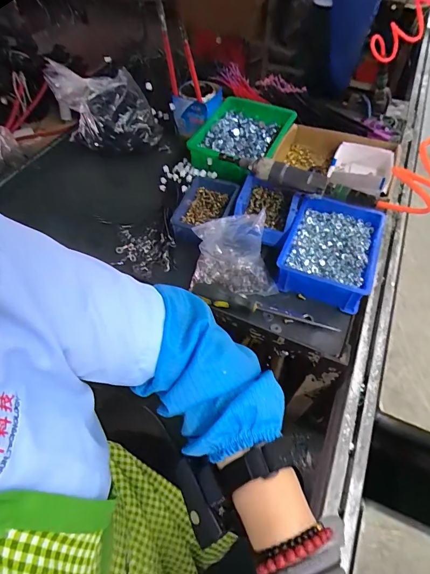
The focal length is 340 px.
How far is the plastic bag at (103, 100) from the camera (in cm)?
76.3
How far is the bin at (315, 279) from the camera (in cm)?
60.6
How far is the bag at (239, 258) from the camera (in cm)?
58.9
